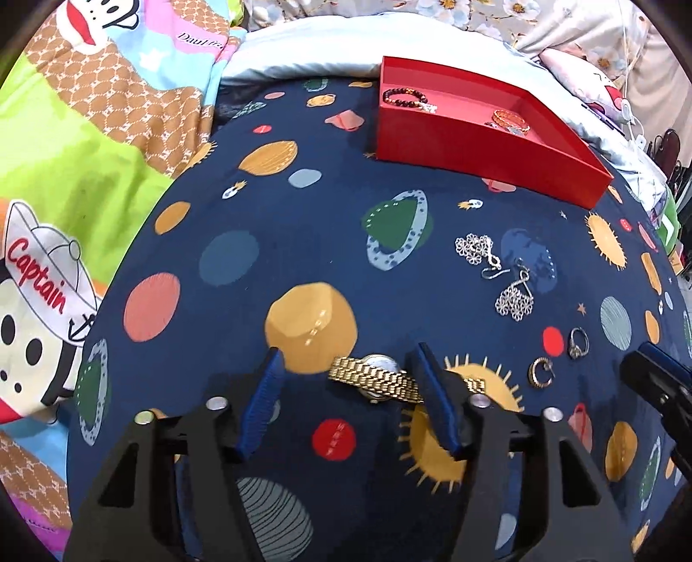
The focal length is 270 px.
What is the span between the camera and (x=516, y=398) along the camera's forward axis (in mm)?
108

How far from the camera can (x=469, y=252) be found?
6.07 inches

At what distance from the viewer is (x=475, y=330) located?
0.129 metres

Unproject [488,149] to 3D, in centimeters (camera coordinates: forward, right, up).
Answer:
(16.8, 11.1, 10.3)

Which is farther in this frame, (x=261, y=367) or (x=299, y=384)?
(x=299, y=384)

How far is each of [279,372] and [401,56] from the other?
495mm

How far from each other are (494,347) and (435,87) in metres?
0.375

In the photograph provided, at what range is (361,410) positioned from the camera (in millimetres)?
109

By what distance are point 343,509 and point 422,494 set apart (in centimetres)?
3.6

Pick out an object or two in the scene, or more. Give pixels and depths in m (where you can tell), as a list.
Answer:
- gold watch (376, 381): 0.109 m
- cartoon monkey quilt (86, 151)

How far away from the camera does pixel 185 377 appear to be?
0.370 feet

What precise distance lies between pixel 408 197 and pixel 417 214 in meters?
0.017

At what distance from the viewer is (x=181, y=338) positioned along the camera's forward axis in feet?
0.406

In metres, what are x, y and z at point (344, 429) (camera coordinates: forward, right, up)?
(0.105, -0.001, -0.066)

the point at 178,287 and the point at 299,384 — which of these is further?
the point at 178,287

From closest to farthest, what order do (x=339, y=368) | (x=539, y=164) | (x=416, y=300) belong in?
(x=339, y=368) < (x=416, y=300) < (x=539, y=164)

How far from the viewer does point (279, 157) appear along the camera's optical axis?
0.206m

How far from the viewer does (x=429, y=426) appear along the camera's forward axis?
10.5 centimetres
